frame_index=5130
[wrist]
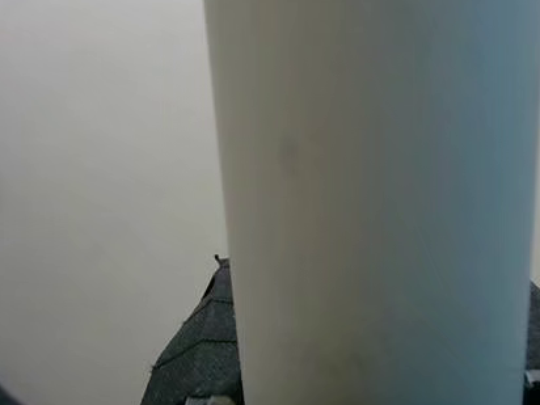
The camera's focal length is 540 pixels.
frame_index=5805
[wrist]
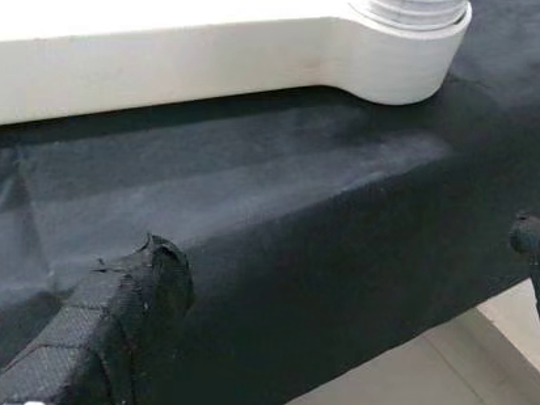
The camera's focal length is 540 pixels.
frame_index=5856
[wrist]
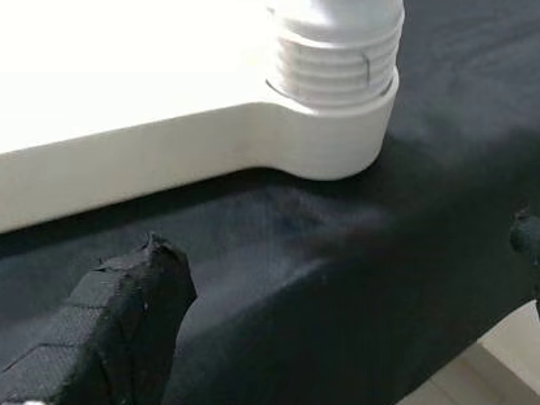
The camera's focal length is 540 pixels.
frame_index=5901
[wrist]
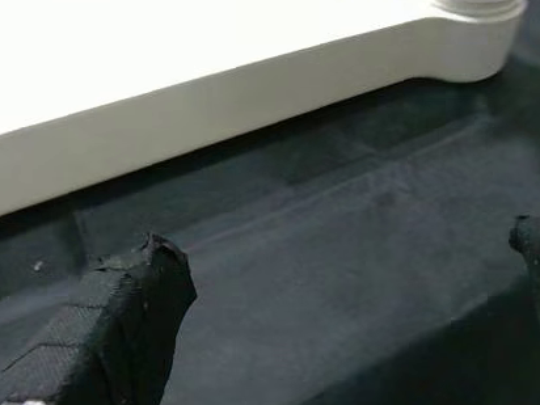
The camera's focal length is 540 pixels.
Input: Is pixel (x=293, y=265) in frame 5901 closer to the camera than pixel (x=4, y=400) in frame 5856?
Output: No
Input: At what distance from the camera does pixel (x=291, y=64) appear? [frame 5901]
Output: 22.6 cm
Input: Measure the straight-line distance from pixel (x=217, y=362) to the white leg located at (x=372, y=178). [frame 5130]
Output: 3.2 cm
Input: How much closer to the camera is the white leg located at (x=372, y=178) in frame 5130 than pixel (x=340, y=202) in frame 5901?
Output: 16.0 cm
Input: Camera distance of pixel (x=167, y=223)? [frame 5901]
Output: 20.9 cm
